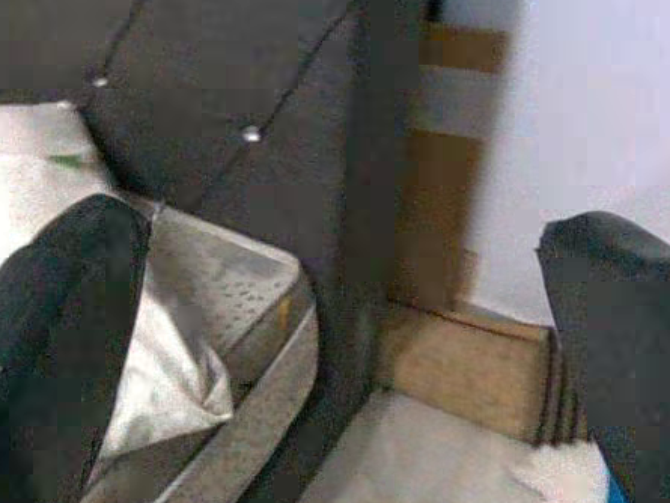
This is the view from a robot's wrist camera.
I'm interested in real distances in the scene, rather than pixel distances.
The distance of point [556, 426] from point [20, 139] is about 0.976 m.
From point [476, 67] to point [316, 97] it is 0.397 m.
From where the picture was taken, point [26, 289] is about 0.066 m away.
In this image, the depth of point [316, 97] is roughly 0.677 m.
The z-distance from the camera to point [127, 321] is 0.091 m.
